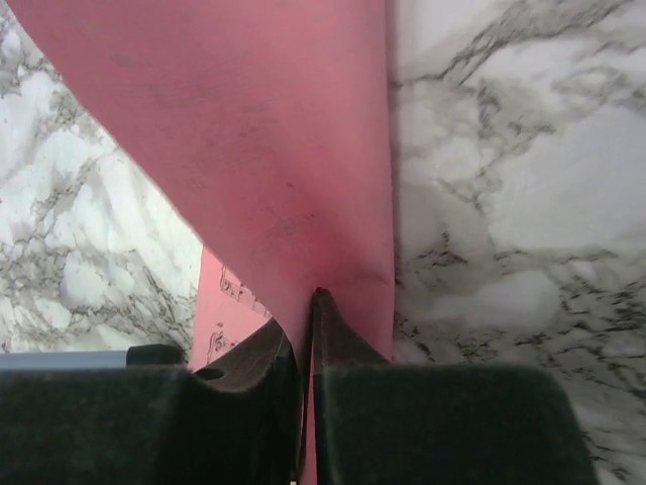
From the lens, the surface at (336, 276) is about 0.151 m away.
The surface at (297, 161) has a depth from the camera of 0.143 m.
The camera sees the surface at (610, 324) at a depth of 0.110 m.
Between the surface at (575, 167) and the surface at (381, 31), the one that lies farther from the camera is the surface at (381, 31).
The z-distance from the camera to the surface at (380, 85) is 0.139 m.
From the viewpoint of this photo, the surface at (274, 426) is 0.063 m away.
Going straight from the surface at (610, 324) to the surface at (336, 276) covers 0.087 m.
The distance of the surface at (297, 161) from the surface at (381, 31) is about 0.053 m.
